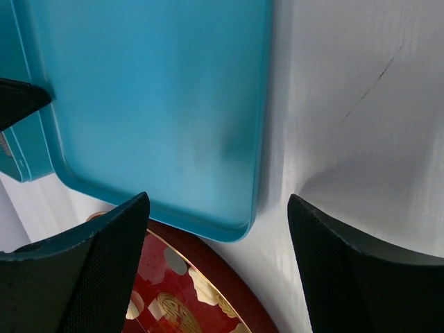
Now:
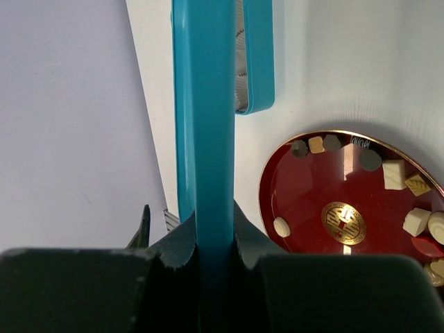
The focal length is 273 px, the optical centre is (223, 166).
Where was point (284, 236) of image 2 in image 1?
[131, 318]
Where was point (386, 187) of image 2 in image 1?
[199, 299]
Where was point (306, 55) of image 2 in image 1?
hidden
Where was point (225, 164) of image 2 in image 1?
moved
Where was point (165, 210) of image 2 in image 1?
hidden
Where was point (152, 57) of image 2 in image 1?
out of view
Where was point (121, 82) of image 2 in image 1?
out of view
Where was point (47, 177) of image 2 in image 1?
out of view
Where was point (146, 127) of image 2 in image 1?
out of view
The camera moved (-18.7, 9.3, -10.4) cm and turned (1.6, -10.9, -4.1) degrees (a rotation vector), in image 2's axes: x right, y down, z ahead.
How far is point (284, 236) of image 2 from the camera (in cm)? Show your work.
Same point in image 1: (131, 318)
Lens distortion: small
Without the rotation = (131, 318) rotated by (-1.6, 10.9, 4.1) degrees = (175, 316)
Disparity in x = 175 - 284 = -109 px
Pixels from centre = 175 - 223 = -48 px
Depth = (focal length * move right - pixels from centre * move ahead) / disparity = (273 * (-18.7) - (-48) * (-10.4)) / (-109) = (-5105.1 - 499.2) / (-109) = -5604.3 / (-109) = 51.4 cm
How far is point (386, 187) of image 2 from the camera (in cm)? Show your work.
Same point in image 1: (199, 299)
Lens distortion: small
Without the rotation = (199, 299) rotated by (-1.6, 10.9, 4.1) degrees = (241, 308)
Disparity in x = 241 - 386 = -145 px
Pixels from centre = 241 - 223 = 18 px
Depth = (focal length * move right - pixels from centre * move ahead) / disparity = (273 * (-18.7) - 18 * (-10.4)) / (-145) = (-5105.1 - (-187.2)) / (-145) = -4917.9 / (-145) = 33.9 cm
